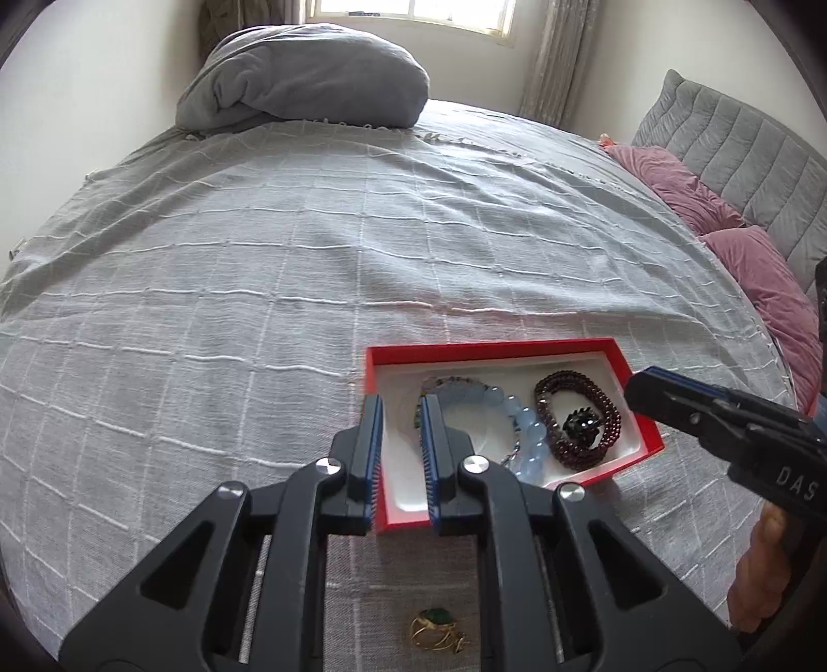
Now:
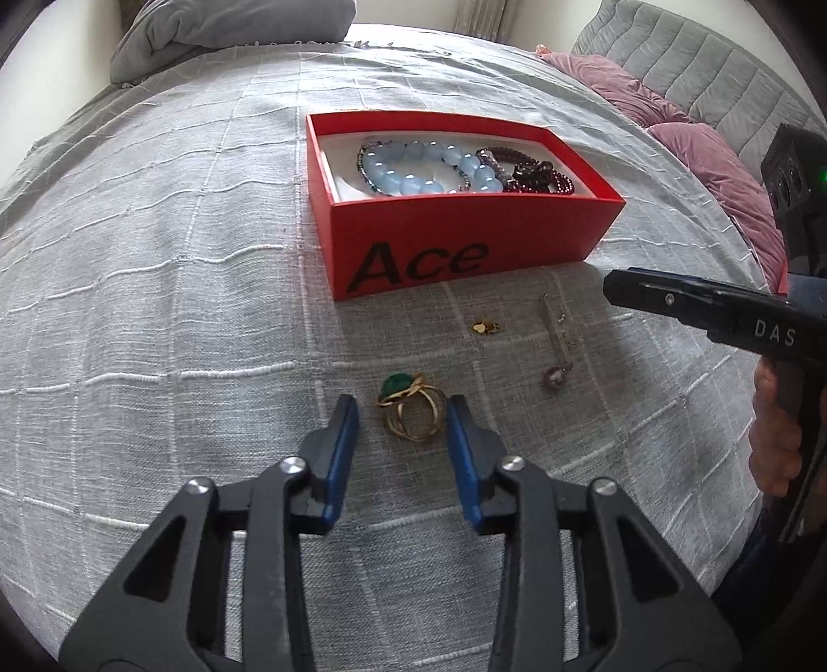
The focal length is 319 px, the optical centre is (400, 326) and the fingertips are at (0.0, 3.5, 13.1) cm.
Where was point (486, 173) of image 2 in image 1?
[538, 434]
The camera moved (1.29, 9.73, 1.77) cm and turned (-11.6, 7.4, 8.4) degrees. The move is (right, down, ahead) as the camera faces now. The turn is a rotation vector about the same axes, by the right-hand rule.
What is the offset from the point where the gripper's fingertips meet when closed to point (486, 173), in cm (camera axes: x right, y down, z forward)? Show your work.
Match in image 1: (538, 434)
Lens distortion: too large to triangulate
Estimated depth ≈ 15.5 cm
Right of the camera ≈ 4.7 cm
Down from the camera ≈ -8.3 cm
Offset = (right, down, depth) − fingertips = (4.7, -8.3, 15.5) − (0.0, 3.5, 13.1) = (4.7, -11.8, 2.4) cm
Between the fingers? no
